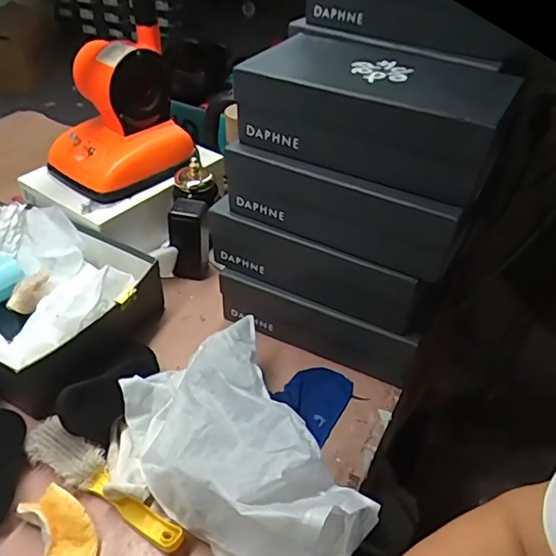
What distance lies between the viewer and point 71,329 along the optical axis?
0.652 metres

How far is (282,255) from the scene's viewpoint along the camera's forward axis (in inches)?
27.33

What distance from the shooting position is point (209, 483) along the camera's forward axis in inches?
19.96

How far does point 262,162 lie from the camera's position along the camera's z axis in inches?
25.01

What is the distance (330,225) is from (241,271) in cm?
17.6

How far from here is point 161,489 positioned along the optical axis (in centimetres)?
56.6

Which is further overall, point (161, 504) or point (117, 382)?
point (117, 382)

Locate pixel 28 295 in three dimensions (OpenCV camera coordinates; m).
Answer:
(-0.349, 0.024, 0.730)

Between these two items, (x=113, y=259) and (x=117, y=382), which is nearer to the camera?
(x=117, y=382)

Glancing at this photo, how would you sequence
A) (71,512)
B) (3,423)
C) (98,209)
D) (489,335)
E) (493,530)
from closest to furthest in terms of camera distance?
(493,530) < (71,512) < (3,423) < (98,209) < (489,335)

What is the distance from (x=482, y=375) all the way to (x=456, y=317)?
13.6cm

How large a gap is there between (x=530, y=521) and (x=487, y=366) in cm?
60.2

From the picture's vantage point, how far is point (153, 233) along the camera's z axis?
0.902 metres

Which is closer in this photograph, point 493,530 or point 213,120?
point 493,530

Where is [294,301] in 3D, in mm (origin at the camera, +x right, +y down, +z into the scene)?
(23, 32, 723)

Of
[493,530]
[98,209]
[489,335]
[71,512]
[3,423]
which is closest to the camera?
[493,530]

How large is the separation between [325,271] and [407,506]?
15.91 inches

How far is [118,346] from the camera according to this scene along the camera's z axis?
2.268 feet

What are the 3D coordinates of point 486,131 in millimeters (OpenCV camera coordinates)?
(204, -143, 511)

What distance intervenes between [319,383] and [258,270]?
180mm

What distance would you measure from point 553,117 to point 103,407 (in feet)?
2.543

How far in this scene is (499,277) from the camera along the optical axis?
2.852 ft

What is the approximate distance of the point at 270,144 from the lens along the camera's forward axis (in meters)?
0.631
